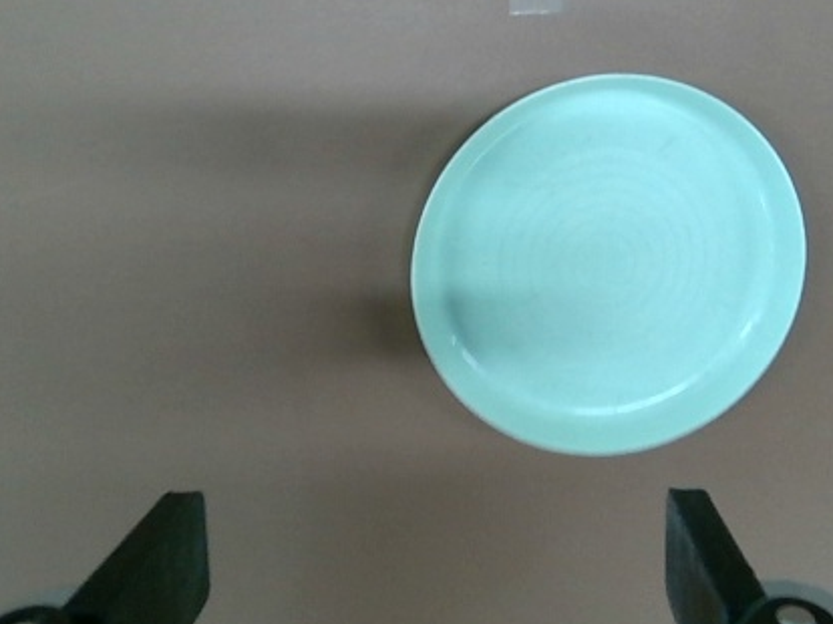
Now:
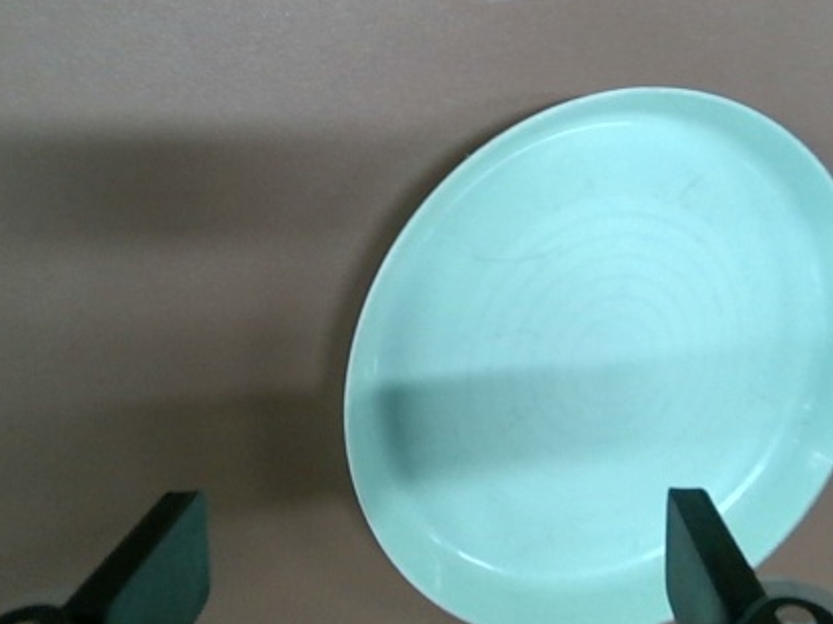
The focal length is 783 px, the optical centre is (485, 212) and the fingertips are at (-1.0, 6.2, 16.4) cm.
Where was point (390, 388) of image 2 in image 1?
[443, 270]
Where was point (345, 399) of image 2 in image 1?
[411, 276]
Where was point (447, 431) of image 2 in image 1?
[486, 303]
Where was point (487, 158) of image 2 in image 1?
[511, 116]
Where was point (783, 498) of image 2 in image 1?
[736, 377]
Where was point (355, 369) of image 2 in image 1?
[417, 256]
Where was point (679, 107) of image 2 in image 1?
[653, 88]
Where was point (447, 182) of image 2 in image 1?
[480, 132]
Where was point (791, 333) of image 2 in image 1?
[744, 257]
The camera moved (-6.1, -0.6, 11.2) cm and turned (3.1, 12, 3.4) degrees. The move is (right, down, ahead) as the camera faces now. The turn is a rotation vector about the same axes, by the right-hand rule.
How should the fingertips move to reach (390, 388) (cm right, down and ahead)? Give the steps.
In image 1: (443, 270)
Lens distortion: small
Without the rotation = (443, 270) rotated by (-3.1, -12, -3.4) degrees = (279, 323)
Shift in x = 279 - 390 = -111 px
Pixels from centre = 279 - 485 = -206 px
Depth = (focal length * move right - pixels from centre * move ahead) / shift = (783 * (-6.1) - (-206) * 11.2) / (-111) = (-4776.3 - (-2307.2)) / (-111) = -2469.1 / (-111) = 22.2 cm
Right of the camera = (x - centre x) * depth / focal length = (390 - 485) * 22.2 / 783 = -2.7 cm
Down from the camera = (y - centre y) * depth / focal length = (388 - 212) * 22.2 / 783 = 5.0 cm
From the fingertips = (right, down, depth) - fingertips = (-2.7, 5.0, 22.2) - (-1.0, 6.2, 16.4) = (-1.7, -1.2, 5.8) cm
If I closed now, would that point be between the fingertips? no
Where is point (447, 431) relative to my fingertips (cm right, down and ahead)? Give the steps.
In image 1: (486, 303)
Lens distortion: small
Without the rotation = (486, 303) rotated by (-3.1, -12, -3.4) degrees = (326, 354)
Shift in x = 326 - 447 = -121 px
Pixels from centre = 326 - 485 = -159 px
Depth = (focal length * move right - pixels from centre * move ahead) / shift = (783 * (-6.1) - (-159) * 11.2) / (-121) = (-4776.3 - (-1780.8)) / (-121) = -2995.5 / (-121) = 24.8 cm
Right of the camera = (x - centre x) * depth / focal length = (447 - 485) * 24.8 / 783 = -1.2 cm
Down from the camera = (y - centre y) * depth / focal length = (431 - 212) * 24.8 / 783 = 6.9 cm
From the fingertips = (right, down, depth) - fingertips = (-1.2, 6.9, 24.8) - (-1.0, 6.2, 16.4) = (-0.2, 0.7, 8.4) cm
If I closed now, would that point be between the fingertips? no
